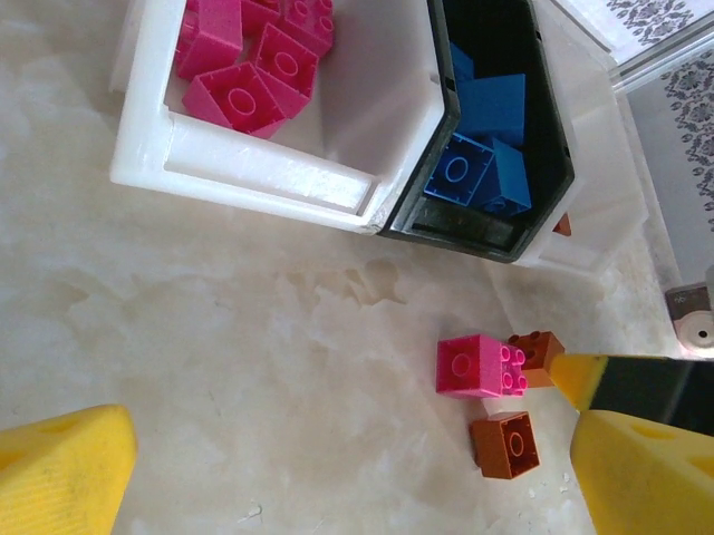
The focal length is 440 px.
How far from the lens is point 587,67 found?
36.1cm

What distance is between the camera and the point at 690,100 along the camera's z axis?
70.1 centimetres

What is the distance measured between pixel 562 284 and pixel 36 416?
0.383 meters

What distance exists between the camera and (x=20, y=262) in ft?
0.487

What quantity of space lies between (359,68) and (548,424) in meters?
0.273

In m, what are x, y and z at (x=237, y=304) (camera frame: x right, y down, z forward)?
(-0.050, 0.015, 0.194)

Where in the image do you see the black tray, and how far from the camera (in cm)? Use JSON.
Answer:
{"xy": [480, 233], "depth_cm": 26.1}

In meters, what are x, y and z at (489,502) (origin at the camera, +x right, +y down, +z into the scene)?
(0.083, 0.137, 0.258)

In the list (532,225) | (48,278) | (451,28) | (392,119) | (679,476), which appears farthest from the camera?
(451,28)

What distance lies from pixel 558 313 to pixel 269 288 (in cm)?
27.1

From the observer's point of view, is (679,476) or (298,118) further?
(298,118)

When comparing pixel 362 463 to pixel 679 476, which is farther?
pixel 362 463

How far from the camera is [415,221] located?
22.9cm

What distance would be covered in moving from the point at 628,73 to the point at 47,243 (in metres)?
0.904

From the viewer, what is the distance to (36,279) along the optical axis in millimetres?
150

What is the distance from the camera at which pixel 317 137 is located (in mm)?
250

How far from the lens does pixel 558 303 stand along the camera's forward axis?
0.374 metres

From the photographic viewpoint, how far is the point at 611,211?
35.1 centimetres
